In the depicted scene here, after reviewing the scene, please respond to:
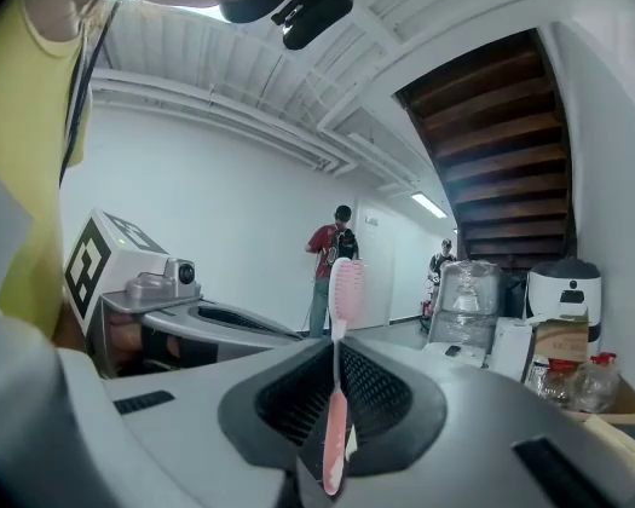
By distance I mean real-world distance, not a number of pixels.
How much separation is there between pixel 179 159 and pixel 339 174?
2136mm

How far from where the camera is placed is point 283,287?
2214 millimetres

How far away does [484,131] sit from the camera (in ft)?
3.33

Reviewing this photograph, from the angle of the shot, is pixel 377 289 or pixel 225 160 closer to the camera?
pixel 225 160

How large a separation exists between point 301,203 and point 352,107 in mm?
1296

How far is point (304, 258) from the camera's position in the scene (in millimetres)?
2361

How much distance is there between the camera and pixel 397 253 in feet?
11.00

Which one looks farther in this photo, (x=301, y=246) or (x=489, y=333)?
(x=301, y=246)

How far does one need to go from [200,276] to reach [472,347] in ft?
8.04

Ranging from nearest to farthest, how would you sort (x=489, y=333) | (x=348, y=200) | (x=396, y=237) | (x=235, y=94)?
(x=489, y=333) < (x=235, y=94) < (x=348, y=200) < (x=396, y=237)

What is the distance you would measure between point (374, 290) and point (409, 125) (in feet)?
8.15

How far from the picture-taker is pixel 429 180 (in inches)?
101.28

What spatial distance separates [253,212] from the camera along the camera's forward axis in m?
2.05

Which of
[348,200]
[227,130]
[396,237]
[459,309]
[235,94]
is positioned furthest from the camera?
[396,237]

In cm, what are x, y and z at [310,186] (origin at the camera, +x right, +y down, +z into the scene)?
(-11.0, -92.4, 242.7)

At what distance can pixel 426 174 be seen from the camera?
2.40m

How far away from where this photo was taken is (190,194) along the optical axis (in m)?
1.71

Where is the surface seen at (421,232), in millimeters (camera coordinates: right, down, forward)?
(2442, -503, 3861)

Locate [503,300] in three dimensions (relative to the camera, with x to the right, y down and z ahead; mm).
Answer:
(1566, 409, 1066)

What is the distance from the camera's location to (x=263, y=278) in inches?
82.41

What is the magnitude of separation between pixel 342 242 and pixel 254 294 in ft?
3.80

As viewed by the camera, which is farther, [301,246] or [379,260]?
[379,260]

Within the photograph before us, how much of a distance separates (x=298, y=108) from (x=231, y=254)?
6.034 ft
